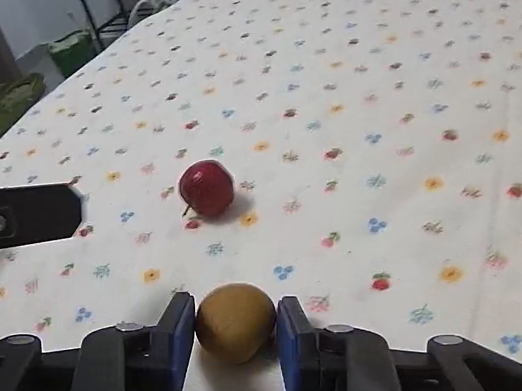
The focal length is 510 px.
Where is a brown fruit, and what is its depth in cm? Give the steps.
Pixel: (237, 317)
Opposite edges: (202, 299), (265, 342)
Apparent span = √((265 - 202)² + (342 - 299)²) = 76 px
Actual span ≈ 2.3 cm
Distance from the camera = focal length · actual span / apparent span = 510 · 2.3 / 76 = 15.4 cm
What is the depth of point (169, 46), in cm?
38.8
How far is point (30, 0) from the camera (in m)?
2.383
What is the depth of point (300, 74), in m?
0.301
